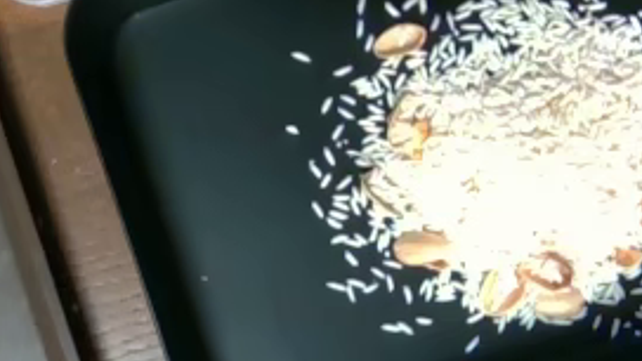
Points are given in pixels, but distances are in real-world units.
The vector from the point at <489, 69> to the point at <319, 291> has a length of 4 inches.
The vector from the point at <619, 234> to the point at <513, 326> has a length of 2 inches.
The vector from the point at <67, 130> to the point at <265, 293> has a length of 4 inches.
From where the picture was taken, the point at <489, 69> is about 11 inches away.
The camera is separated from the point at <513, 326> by 11 inches.
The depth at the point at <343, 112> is 11 inches.
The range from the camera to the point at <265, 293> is 11 inches.
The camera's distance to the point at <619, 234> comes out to 11 inches.
